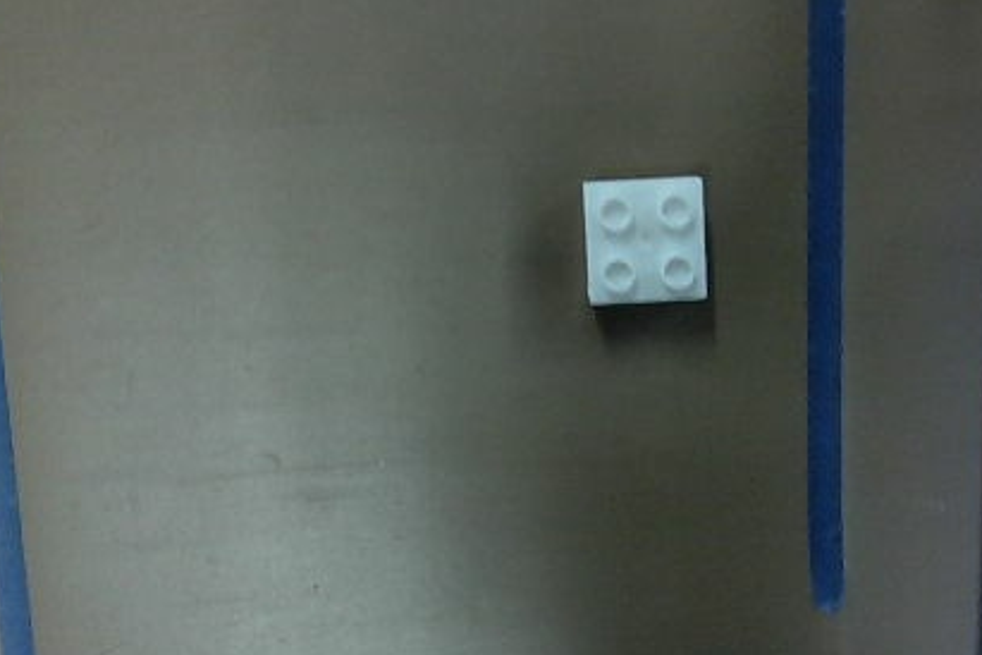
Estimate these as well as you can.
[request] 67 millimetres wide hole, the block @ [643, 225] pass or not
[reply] Yep.
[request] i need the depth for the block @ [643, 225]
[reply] Around 29.5 centimetres.
